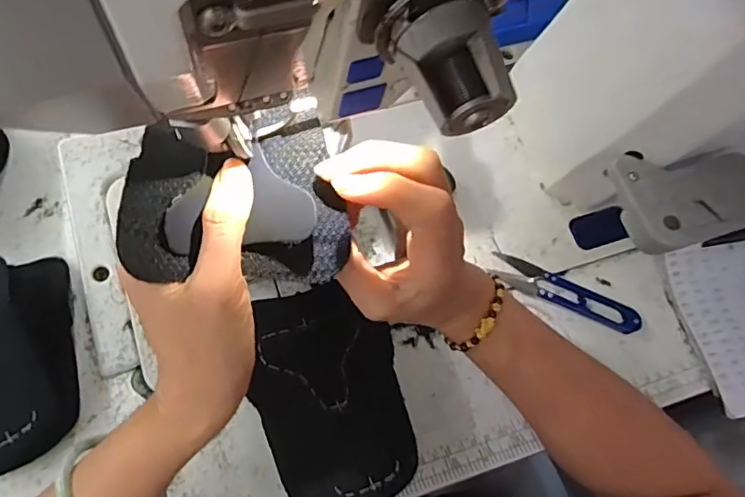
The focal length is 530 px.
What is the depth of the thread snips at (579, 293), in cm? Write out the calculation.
Endpoints: (494, 254), (642, 321)
True size ≈ 13.0 cm
Apparent size = sqrt((642 - 494)^2 + (321 - 254)^2) = 162 px
Depth = focal length * true size / apparent size = 530 * 13.0 / 162 = 42.5 cm
